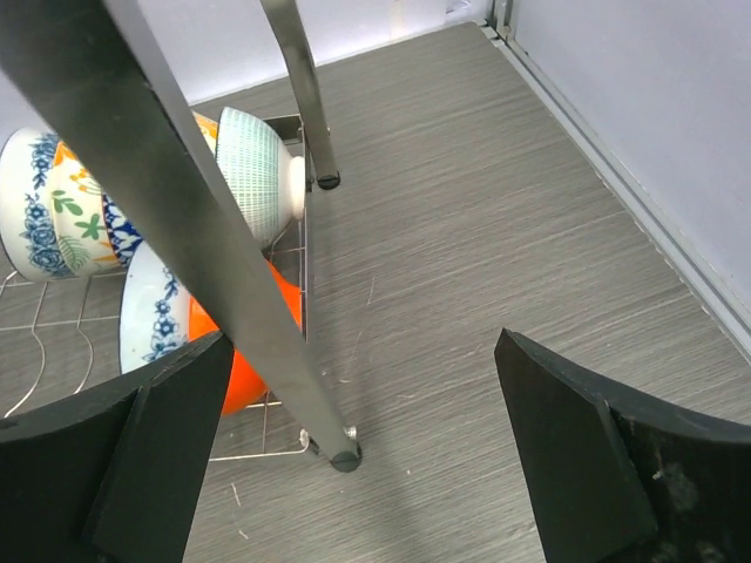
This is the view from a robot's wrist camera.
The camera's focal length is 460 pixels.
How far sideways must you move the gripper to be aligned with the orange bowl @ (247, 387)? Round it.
7 centimetres to the left.
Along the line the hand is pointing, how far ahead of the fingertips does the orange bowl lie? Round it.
Approximately 5 centimetres.
